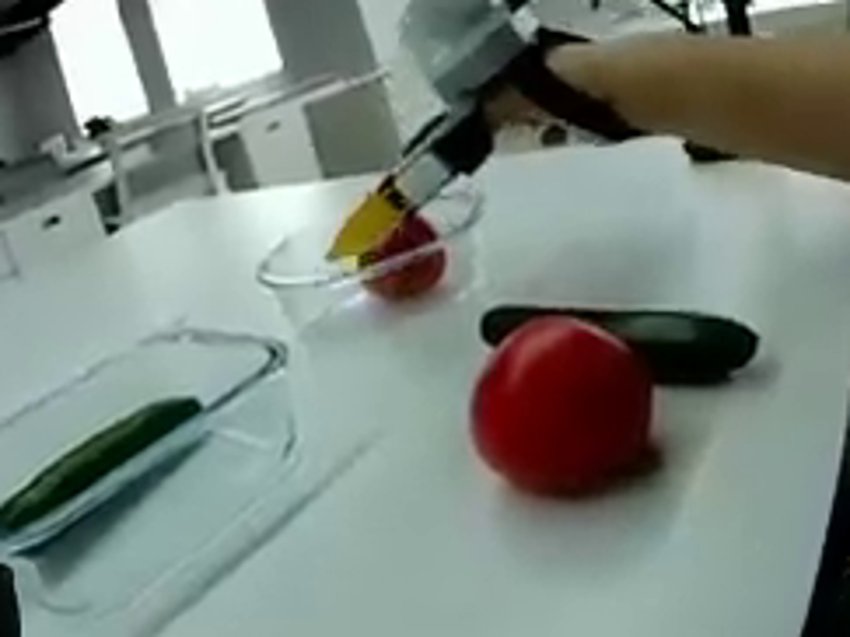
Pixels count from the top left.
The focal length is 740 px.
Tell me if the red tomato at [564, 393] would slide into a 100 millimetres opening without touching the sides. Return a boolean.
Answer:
true
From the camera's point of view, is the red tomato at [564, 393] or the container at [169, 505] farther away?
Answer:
container
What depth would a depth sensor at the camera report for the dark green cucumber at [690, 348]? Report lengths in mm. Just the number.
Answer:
329
